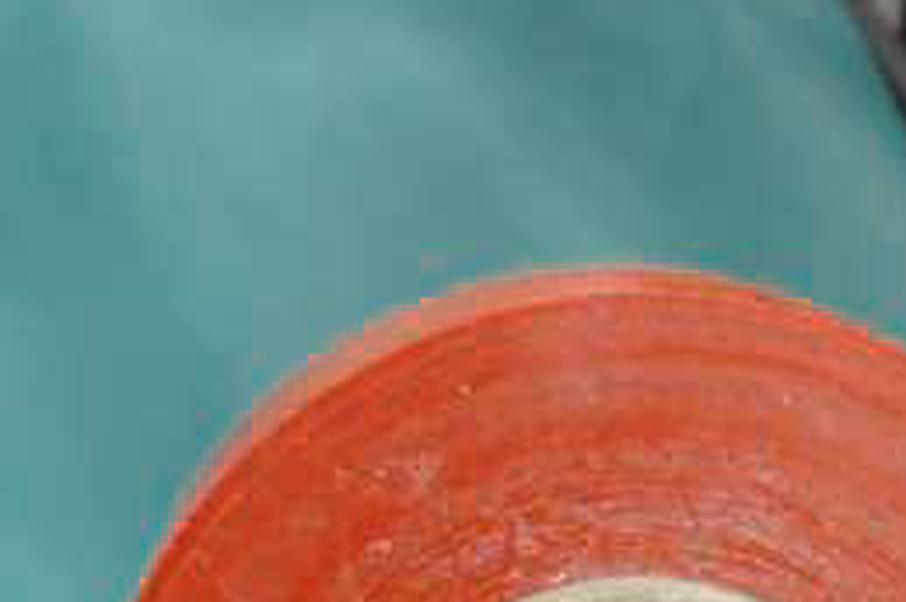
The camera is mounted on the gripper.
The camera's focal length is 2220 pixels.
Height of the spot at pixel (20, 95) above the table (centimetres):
0.0
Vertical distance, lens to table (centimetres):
46.5
